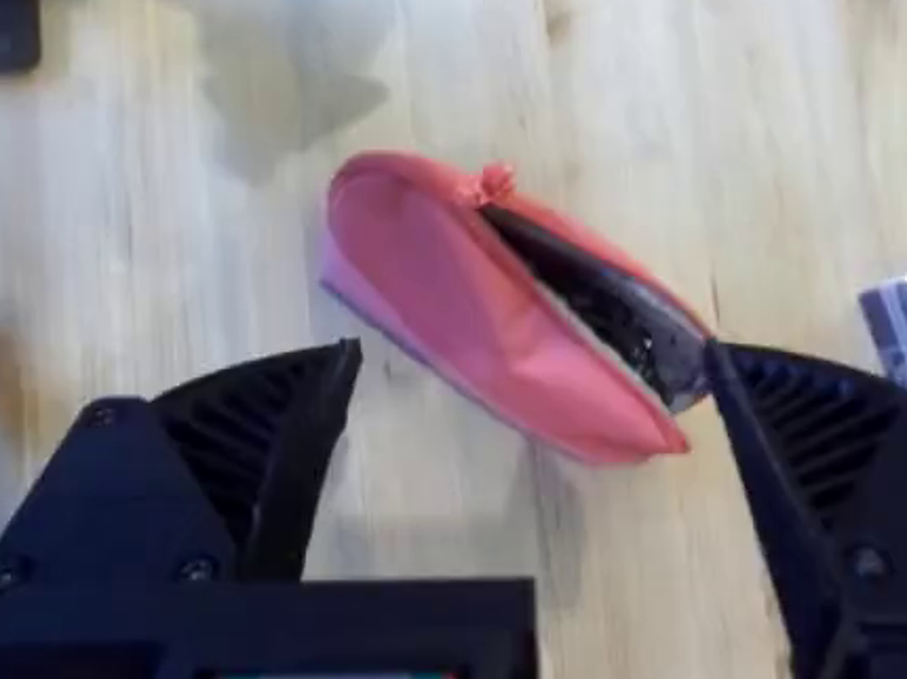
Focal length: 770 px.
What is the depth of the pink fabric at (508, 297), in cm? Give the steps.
Physical size ≈ 20.3 cm
Endpoints: (338, 177), (664, 407)
Size in the image = √((664 - 338)² + (407 - 177)²) = 399 px
Depth = focal length × physical size / size in the image = 770 × 20.3 / 399 = 39.2 cm
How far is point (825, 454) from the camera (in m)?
0.135
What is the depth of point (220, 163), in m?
0.432
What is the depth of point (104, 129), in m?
0.419
